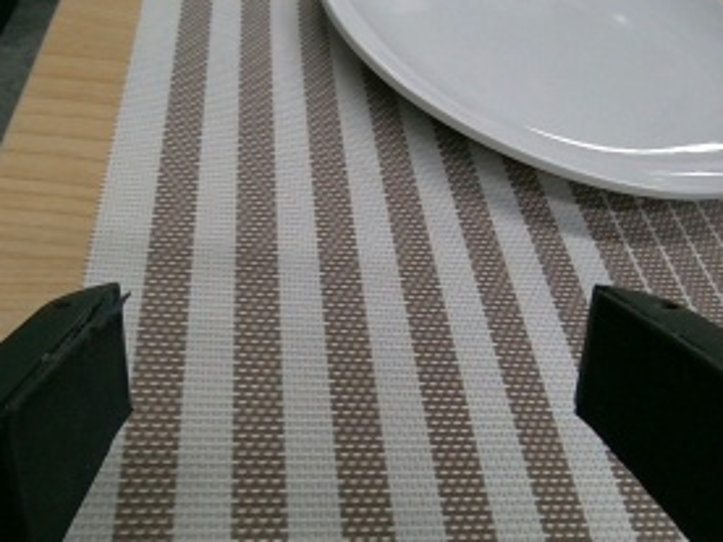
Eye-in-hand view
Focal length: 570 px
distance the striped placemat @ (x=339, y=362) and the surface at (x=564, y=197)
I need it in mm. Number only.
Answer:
105
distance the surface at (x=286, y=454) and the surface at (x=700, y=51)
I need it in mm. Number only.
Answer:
260
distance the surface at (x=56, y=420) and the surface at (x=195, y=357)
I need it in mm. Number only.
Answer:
62
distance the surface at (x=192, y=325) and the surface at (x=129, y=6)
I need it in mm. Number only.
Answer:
137
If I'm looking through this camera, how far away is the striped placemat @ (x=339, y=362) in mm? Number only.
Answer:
138
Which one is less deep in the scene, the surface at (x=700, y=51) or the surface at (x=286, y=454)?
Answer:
surface at (x=286, y=454)
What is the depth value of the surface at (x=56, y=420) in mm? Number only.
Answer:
66
